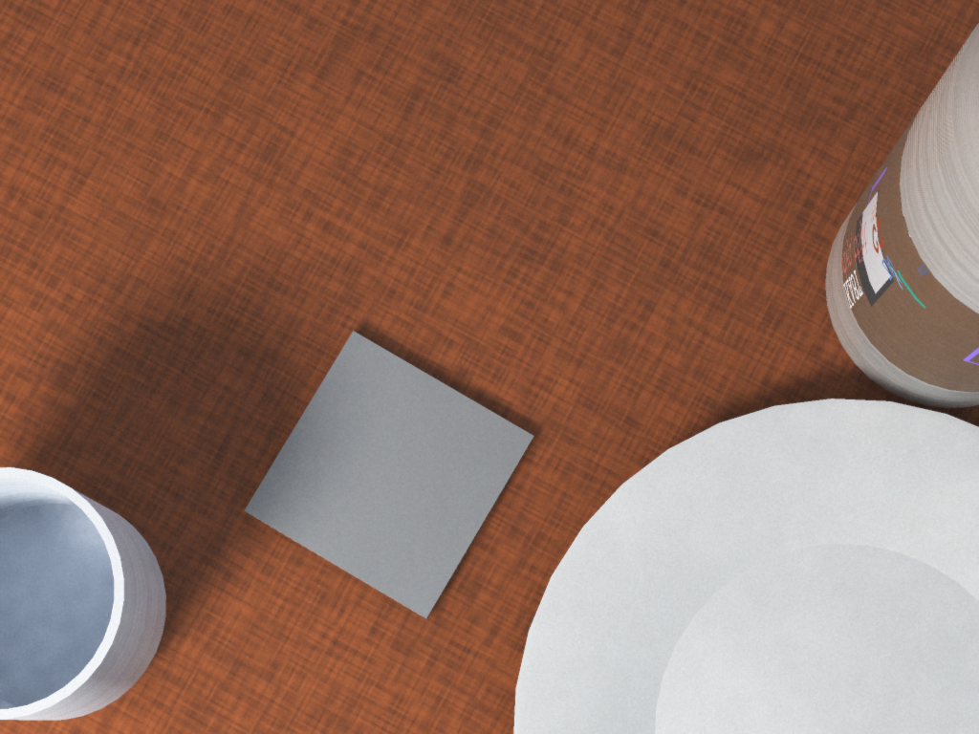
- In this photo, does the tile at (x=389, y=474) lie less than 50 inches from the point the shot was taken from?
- yes
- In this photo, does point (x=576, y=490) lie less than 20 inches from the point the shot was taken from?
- no
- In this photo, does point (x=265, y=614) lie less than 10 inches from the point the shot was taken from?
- no
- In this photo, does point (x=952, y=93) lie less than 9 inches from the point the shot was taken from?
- no
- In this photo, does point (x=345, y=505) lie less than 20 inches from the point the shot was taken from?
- no
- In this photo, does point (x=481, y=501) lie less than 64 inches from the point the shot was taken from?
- yes
